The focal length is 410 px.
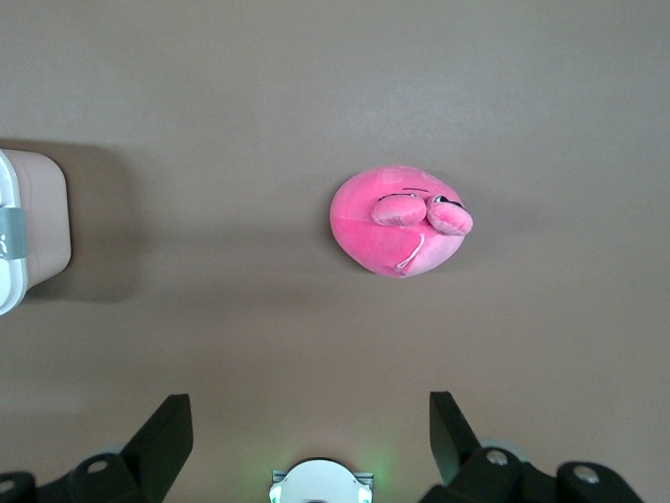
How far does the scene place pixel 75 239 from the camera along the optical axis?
2.173 feet

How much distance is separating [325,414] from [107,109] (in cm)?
61.2

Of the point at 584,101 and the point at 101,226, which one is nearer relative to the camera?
the point at 584,101

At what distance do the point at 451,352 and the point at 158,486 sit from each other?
0.616 meters

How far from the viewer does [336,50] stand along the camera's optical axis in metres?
0.586

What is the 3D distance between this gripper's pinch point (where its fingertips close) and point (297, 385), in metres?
0.570

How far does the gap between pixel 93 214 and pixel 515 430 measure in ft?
2.641

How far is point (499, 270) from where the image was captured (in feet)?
2.129

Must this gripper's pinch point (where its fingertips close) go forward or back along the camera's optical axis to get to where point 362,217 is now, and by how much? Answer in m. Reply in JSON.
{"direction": "forward", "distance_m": 0.351}

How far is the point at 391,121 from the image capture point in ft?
1.986

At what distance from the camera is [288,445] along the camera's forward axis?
28.84 inches

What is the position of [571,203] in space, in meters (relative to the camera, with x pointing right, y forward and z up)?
(0.361, 0.622, 0.076)

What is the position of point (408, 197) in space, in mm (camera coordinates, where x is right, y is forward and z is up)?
(78, 443, 61)

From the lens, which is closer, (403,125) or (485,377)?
(403,125)

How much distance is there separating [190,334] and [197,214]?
20.9 cm

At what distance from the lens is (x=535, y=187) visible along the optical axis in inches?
24.35

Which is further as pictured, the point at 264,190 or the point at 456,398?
the point at 456,398

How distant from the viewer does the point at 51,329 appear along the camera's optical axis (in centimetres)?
69.9

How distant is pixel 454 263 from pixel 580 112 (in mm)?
287

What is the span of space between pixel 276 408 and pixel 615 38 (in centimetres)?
78.0

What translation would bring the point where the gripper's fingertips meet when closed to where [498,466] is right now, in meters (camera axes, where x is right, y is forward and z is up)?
(0.051, -0.064, 0.006)

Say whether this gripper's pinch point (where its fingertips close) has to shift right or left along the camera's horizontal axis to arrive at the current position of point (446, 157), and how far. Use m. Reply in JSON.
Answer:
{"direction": "right", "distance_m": 0.176}

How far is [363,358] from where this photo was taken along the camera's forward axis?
690 mm

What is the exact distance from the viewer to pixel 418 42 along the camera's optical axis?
22.85 inches

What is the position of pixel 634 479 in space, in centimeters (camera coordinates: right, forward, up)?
(53.4, 72.2, -40.6)
